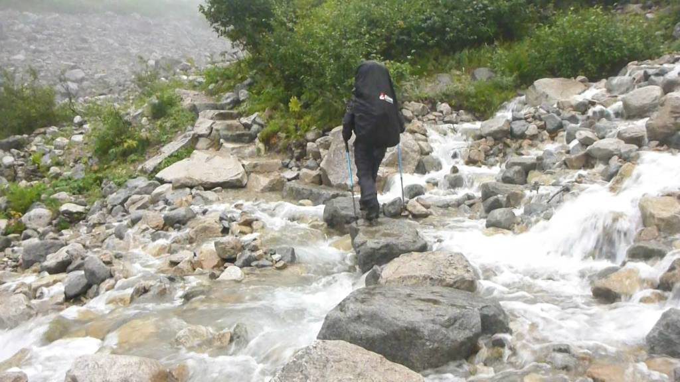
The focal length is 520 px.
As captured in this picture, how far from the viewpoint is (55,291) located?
7.09m

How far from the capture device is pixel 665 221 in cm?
600

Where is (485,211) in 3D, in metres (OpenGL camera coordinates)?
(2.36, -0.33, -8.38)

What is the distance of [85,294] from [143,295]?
1.08 metres

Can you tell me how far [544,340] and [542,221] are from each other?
9.88 feet

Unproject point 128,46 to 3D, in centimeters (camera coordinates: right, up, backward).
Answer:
(-1384, 945, -3391)

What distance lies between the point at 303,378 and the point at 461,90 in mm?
10626

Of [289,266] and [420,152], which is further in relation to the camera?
[420,152]

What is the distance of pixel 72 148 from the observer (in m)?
15.4

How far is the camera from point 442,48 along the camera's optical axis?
14945 millimetres

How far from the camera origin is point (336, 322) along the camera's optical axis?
4.66 metres

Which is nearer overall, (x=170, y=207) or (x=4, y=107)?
(x=170, y=207)

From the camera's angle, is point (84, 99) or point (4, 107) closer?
point (4, 107)

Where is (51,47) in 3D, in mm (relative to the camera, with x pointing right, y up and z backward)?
(-17257, 8599, -30984)

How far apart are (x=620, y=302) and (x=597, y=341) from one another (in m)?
0.88

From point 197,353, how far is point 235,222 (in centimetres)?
415

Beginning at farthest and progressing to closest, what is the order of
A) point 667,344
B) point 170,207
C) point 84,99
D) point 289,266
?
point 84,99 > point 170,207 > point 289,266 > point 667,344

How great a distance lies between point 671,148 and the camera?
7.98 m

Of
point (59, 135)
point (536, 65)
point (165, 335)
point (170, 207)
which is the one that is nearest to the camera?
point (165, 335)

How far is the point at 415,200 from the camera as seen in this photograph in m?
8.97

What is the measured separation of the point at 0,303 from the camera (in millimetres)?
6371

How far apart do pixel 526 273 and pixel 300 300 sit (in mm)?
2766

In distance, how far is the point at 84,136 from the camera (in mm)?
16078
